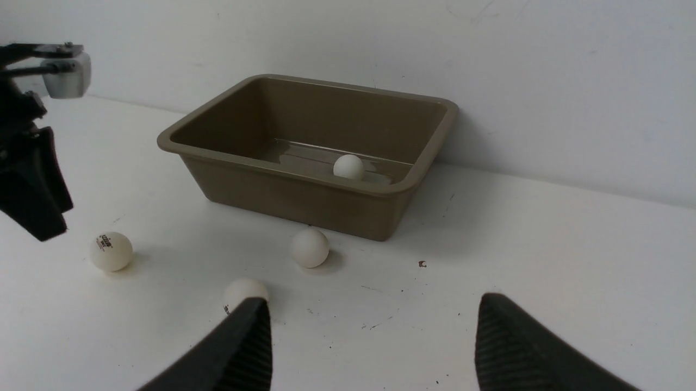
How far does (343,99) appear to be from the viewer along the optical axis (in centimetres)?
66.4

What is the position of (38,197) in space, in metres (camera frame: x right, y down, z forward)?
(-0.248, -0.005, 0.384)

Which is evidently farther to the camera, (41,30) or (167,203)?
(41,30)

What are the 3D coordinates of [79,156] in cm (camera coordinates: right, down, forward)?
(-41.0, -7.0, 72.8)

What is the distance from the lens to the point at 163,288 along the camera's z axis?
0.502 metres

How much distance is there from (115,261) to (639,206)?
0.594 metres

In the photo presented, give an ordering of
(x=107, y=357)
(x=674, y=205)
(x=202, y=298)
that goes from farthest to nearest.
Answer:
(x=674, y=205), (x=202, y=298), (x=107, y=357)

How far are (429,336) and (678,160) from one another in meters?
0.373

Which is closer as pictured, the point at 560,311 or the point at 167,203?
the point at 560,311

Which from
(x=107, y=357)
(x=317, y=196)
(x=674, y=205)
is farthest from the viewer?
(x=674, y=205)

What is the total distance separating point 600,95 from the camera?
22.33 inches

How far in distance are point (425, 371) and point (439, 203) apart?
0.244 metres

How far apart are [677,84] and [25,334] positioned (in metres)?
0.699

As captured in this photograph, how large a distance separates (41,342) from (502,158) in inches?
21.90

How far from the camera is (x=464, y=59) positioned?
604 mm

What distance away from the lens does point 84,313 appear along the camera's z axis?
47.7 cm

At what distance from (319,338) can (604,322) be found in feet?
0.850

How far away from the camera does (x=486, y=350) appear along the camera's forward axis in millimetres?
109

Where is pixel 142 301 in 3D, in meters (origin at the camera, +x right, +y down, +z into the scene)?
(-0.213, 0.096, 0.488)

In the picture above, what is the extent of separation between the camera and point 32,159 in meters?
0.372

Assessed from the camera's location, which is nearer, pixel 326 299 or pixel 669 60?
pixel 326 299

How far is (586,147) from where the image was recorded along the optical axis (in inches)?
23.90

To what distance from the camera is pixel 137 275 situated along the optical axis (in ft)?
1.700
